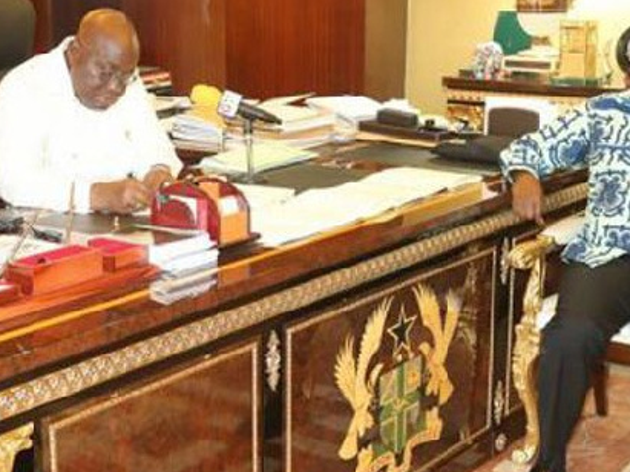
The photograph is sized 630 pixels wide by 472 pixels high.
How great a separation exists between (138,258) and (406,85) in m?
2.98

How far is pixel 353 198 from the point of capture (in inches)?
91.0

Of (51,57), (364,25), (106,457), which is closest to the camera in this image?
(106,457)

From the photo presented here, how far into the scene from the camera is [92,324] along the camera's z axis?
1581mm

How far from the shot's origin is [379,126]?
3.11m

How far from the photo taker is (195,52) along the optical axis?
14.2ft

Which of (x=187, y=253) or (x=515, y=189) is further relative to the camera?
(x=515, y=189)

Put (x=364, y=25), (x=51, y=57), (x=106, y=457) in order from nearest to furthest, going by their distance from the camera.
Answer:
(x=106, y=457), (x=51, y=57), (x=364, y=25)

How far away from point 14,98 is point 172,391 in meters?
0.85

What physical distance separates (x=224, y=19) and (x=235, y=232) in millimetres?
2451

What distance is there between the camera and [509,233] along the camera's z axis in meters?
2.63

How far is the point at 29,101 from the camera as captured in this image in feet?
7.52

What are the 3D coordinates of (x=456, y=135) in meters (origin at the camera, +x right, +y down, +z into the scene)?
(0.37, -0.27, 3.03)

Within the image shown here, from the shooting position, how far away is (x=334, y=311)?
2.10m

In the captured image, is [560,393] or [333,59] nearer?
[560,393]

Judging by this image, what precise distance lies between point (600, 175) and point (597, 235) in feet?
0.44

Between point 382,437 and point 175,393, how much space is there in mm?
667

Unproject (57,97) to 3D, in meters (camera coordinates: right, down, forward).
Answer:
(-0.52, -0.28, 2.33)

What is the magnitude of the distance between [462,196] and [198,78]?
6.87 feet

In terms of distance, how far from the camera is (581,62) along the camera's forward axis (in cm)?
382

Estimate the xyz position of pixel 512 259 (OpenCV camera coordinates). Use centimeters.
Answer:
(44, 5, 252)

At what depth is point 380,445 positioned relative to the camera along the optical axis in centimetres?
230

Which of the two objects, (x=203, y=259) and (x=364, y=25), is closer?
(x=203, y=259)
